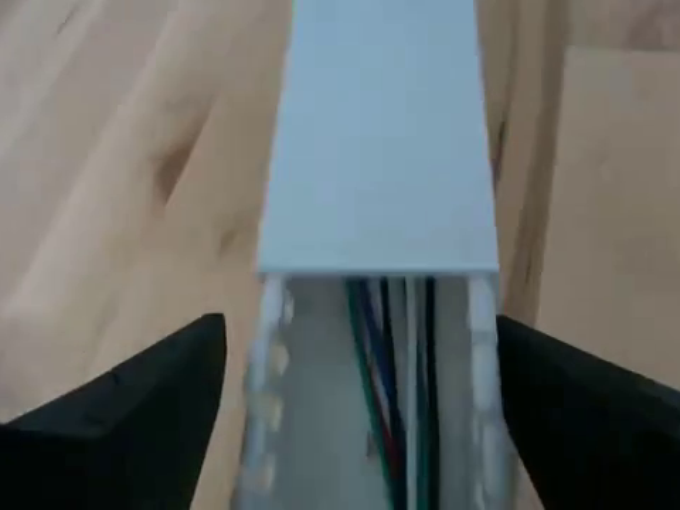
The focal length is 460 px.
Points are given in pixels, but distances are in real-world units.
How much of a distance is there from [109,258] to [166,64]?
98 mm

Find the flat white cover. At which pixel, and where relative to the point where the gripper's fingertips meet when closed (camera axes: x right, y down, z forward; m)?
[378, 142], offset (0.004, -0.047, 0.001)

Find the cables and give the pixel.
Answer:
(388, 376)

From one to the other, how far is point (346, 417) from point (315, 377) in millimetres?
14

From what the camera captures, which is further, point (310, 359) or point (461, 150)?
point (310, 359)

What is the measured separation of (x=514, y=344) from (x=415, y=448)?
0.154 feet

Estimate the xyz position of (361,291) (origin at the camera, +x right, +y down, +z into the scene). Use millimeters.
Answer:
(6, 11, 136)

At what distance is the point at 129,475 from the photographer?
0.060m

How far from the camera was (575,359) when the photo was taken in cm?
8.3

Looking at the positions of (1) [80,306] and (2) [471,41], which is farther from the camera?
(1) [80,306]

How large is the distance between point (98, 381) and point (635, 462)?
7.9 cm

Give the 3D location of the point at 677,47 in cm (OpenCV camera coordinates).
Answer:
(12.5, -7.7, 17.5)

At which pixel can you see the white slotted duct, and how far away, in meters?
(374, 213), 0.103 meters

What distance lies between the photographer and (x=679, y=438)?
0.192 feet

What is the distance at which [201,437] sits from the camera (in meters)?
0.088

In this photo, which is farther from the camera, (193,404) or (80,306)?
(80,306)

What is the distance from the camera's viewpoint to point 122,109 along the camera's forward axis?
198 millimetres

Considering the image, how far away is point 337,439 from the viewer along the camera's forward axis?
12.8 cm

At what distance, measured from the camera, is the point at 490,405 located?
9.7 centimetres

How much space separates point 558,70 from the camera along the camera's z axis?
177 millimetres
